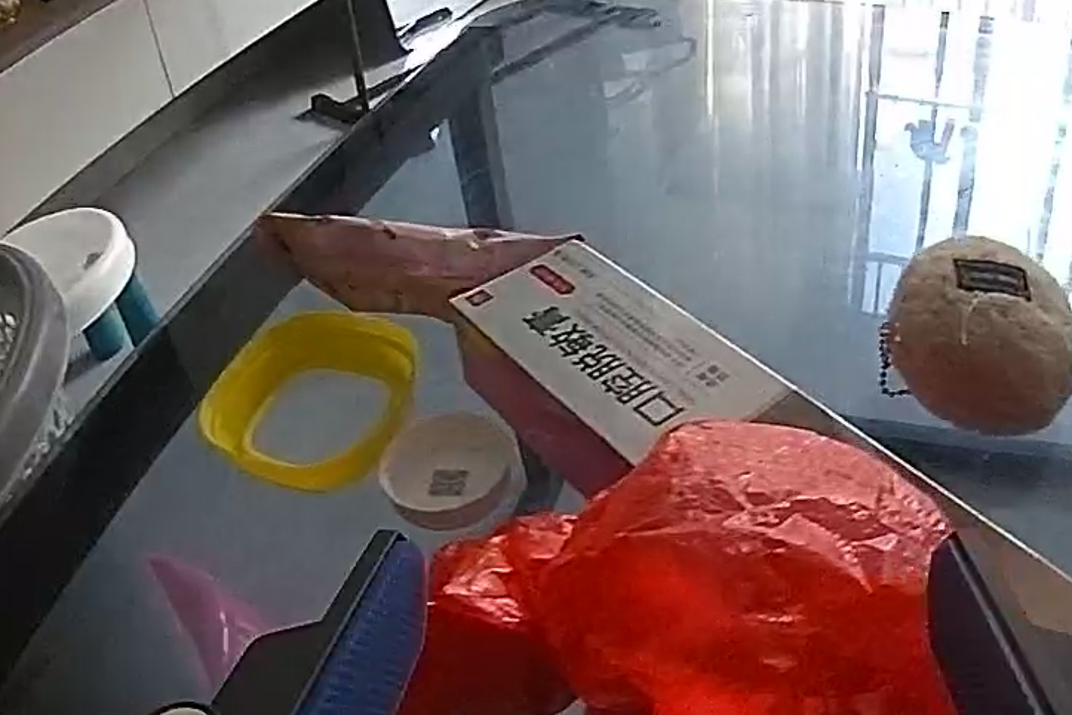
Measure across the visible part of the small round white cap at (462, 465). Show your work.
True size ≈ 4.4 cm
Edges: (389, 502), (513, 440)
Size in pixels = √((513 − 389)² + (502 − 440)²) = 139 px
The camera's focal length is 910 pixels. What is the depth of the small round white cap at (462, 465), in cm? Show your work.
Distance from the camera = focal length × true size / size in pixels = 910 × 4.4 / 139 = 28.8 cm
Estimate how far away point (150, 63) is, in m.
1.105
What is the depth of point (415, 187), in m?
0.429
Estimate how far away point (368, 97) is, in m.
1.424
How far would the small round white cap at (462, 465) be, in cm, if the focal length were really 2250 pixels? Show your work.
Distance from the camera = focal length × true size / size in pixels = 2250 × 4.4 / 139 = 71.2 cm
